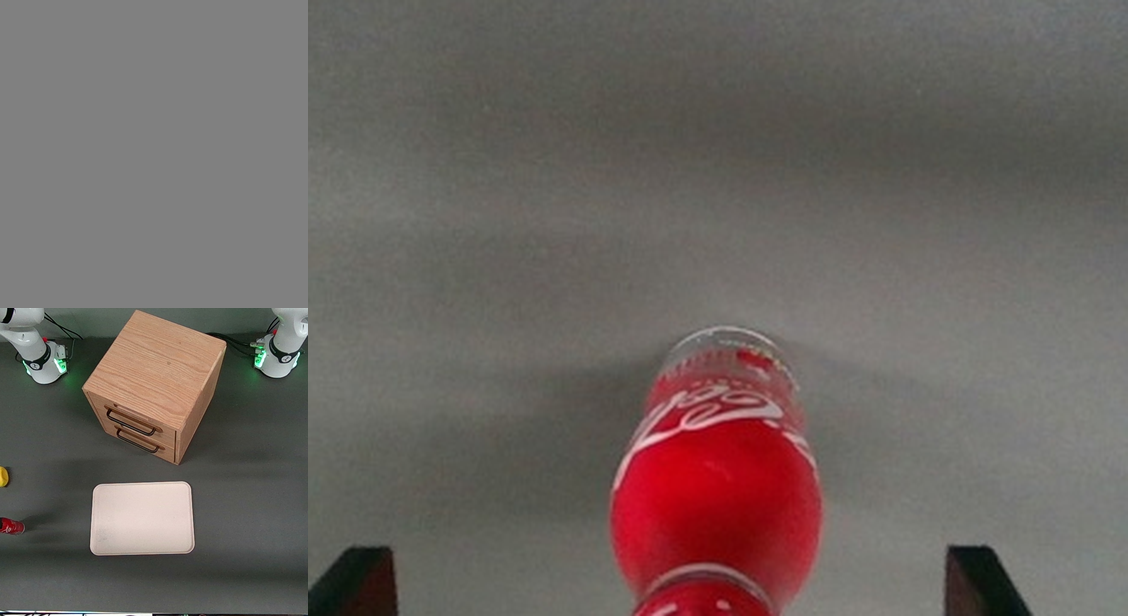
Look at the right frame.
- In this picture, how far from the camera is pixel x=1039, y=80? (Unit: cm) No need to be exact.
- 31 cm.
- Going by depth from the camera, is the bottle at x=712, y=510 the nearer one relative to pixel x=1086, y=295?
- Yep.
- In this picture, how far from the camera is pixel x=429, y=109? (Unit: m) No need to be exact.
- 0.32 m.
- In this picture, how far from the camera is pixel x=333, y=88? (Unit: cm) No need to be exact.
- 32 cm.
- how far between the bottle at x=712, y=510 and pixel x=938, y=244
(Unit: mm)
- 165 mm.
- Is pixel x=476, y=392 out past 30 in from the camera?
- Nope.
